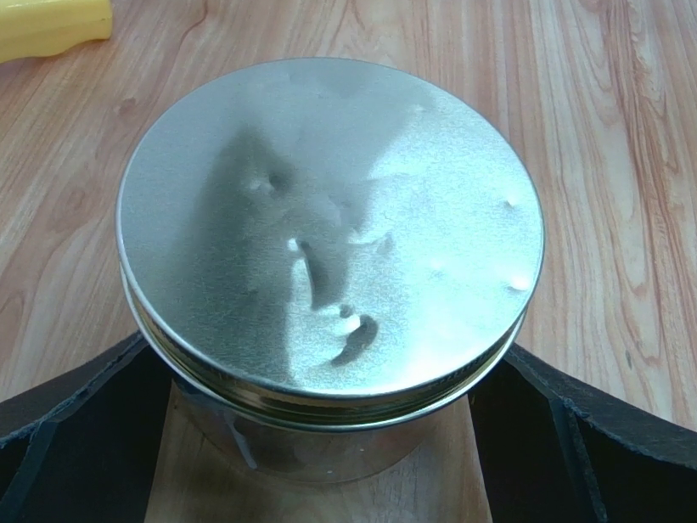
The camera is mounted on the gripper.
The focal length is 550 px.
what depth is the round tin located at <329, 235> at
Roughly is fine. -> Approximately 10 centimeters
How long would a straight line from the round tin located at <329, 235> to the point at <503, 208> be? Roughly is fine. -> Approximately 3 centimeters
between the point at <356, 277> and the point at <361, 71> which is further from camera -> The point at <361, 71>
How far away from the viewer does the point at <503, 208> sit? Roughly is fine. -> Approximately 11 centimeters
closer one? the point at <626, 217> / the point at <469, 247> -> The point at <469, 247>
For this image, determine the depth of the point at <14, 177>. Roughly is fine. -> Approximately 18 centimeters
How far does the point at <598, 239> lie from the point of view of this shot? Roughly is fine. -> Approximately 19 centimeters
